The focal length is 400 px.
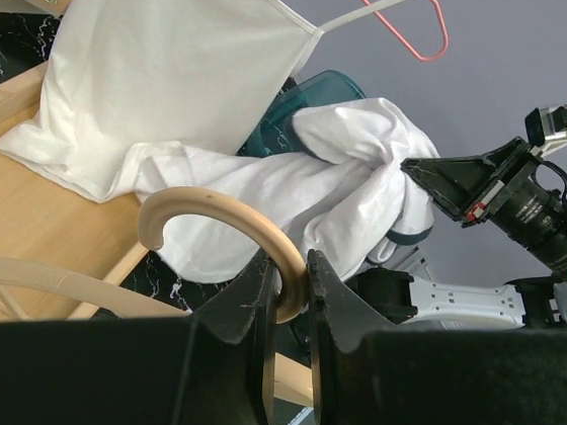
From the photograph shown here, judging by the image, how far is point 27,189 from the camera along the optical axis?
45.5 centimetres

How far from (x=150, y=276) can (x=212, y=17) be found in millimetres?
314

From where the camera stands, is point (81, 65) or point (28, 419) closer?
point (28, 419)

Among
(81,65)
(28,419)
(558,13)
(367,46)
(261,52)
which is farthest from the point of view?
(367,46)

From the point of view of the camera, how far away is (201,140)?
526 mm

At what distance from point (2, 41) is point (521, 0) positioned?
2.508 feet

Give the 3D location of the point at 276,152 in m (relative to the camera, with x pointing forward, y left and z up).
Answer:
(0.728, 0.012, 0.111)

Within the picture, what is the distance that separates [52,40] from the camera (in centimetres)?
55.0

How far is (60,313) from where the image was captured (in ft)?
1.391

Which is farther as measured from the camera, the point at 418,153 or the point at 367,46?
the point at 367,46

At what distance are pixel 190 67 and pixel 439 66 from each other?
504mm

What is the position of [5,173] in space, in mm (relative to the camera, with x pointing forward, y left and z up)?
(449, 309, 44)

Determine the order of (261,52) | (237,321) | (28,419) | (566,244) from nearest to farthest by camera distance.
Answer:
(28,419) → (237,321) → (566,244) → (261,52)

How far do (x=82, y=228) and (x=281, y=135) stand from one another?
0.400m

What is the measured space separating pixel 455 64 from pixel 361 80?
0.201 m

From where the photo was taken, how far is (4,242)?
1.391 ft

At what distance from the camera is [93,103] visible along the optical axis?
499 millimetres

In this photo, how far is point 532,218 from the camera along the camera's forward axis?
361mm

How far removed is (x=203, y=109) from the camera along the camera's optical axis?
1.619 ft

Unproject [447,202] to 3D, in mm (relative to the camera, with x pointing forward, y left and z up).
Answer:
(383, -162, 10)

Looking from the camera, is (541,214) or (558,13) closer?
(541,214)

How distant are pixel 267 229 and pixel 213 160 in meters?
0.395

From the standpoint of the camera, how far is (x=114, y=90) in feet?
1.591
